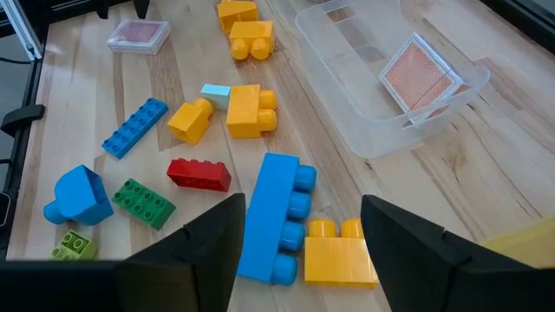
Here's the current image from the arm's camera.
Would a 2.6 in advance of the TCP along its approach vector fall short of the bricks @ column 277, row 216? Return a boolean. True
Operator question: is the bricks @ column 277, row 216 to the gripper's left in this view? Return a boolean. True
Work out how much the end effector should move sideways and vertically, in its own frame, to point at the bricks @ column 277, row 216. Left 0.4 in, down 3.7 in
